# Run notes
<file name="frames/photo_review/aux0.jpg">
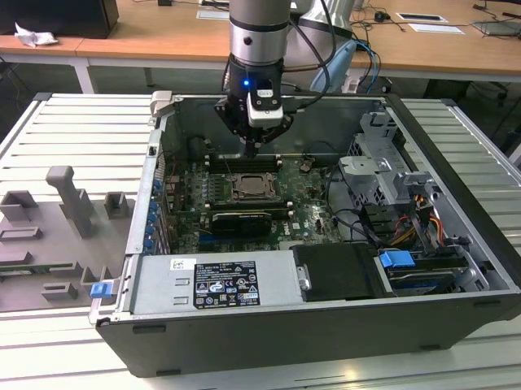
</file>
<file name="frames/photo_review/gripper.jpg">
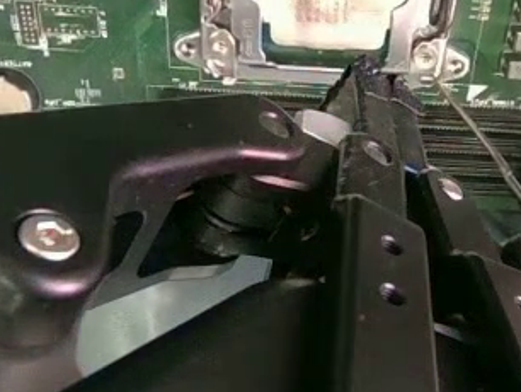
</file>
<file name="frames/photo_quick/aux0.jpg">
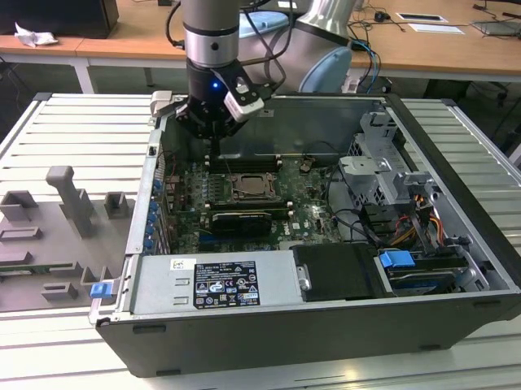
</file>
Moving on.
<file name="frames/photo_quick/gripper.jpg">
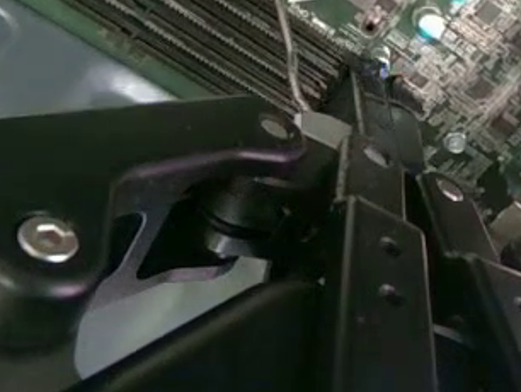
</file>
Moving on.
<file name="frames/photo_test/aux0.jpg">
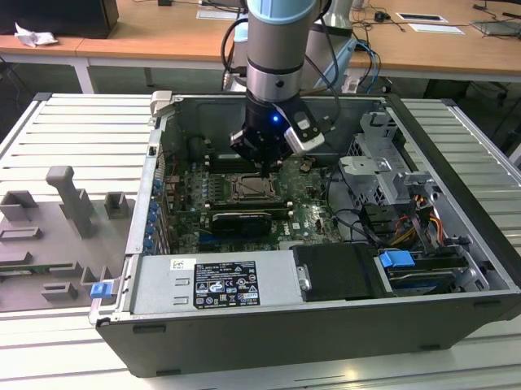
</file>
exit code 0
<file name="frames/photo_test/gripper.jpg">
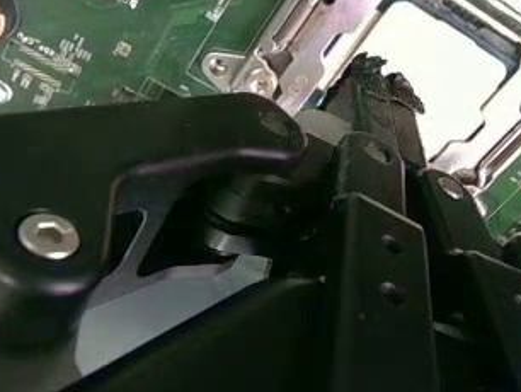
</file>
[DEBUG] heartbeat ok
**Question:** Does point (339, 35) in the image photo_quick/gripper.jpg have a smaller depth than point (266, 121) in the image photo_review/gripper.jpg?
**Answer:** no

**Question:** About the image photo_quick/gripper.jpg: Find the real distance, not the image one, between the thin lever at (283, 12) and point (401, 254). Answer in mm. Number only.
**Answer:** 129

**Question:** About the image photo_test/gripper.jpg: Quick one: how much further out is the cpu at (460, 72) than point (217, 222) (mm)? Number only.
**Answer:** 71

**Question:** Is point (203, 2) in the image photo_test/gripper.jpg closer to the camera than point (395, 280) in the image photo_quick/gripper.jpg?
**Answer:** no

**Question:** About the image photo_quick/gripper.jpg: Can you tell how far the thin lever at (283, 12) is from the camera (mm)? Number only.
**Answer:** 202

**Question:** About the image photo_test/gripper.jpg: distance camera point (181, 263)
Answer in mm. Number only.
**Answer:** 107

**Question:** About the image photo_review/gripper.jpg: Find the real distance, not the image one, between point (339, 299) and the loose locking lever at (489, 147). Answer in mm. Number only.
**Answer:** 184

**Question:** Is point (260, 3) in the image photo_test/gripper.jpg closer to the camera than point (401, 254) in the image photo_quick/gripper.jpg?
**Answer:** no

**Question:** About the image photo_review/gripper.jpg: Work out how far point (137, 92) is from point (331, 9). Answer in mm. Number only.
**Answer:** 79

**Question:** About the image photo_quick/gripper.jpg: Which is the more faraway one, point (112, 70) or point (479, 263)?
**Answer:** point (112, 70)

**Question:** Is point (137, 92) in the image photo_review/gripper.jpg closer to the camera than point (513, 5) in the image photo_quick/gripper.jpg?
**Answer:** no

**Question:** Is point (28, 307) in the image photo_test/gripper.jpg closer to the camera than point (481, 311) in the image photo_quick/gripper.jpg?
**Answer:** yes

